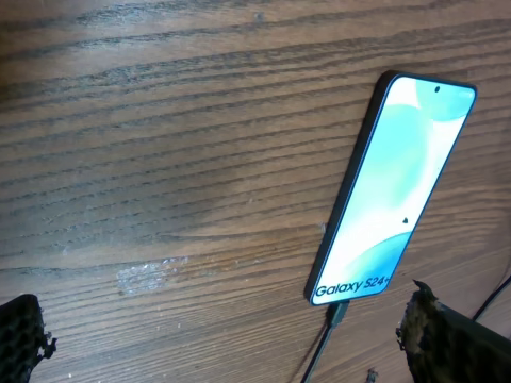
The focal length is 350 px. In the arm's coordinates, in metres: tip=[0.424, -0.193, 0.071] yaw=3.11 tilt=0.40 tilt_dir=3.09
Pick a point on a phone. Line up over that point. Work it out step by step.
Phone: pixel (421, 105)
Spot straight below the gripper: (144, 196)
Error right in the picture ~ 0.154 m
Error up in the picture ~ 0.032 m
Picture right, in the arm's axes = (cos(yaw), sin(yaw)) = (cos(3.11), sin(3.11)) = (-1.000, 0.032)
Picture up, in the arm's axes = (-sin(yaw), cos(yaw)) = (-0.032, -1.000)
Move = error right * picture right + error up * picture up = 0.154 * (-1.000, 0.032) + 0.032 * (-0.032, -1.000) = (-0.155, -0.027) m
Goal = tip + move = (0.424, -0.193) + (-0.155, -0.027) = (0.269, -0.220) m
Distance to move = sqrt((-0.155)**2 + (-0.027)**2) = 0.157 m
Lined up to begin with (within 0.02 m)? 0.157 >= 0.02, so no
